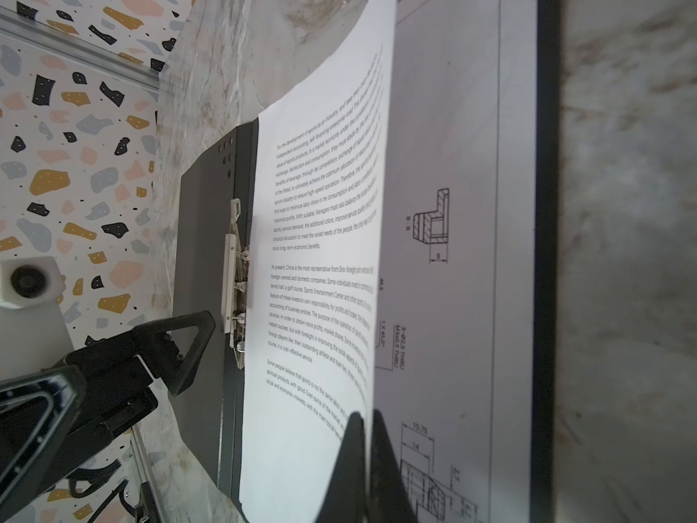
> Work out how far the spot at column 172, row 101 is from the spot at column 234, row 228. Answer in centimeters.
I'd say 42.2 cm.
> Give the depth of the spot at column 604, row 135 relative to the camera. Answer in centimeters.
The depth is 7.8 cm.
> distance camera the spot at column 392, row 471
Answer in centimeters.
Maybe 6.8 cm.
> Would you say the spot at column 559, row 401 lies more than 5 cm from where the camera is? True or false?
True.
